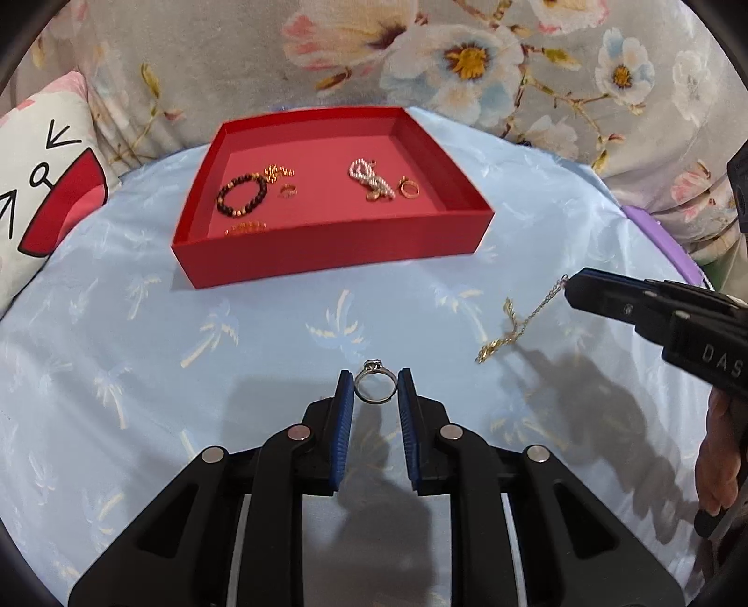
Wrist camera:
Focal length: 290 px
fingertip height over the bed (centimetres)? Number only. 2.6
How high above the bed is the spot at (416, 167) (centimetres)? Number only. 2.3
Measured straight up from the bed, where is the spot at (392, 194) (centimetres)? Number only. 1.7
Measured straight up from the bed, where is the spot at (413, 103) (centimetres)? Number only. 8.5
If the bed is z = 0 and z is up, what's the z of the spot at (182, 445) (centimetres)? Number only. 0.0
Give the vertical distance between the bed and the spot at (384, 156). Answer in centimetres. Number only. 2.6
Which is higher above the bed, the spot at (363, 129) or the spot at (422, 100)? spot at (422, 100)
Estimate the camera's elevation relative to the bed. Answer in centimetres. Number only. 14.6
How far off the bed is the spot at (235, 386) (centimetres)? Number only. 0.0
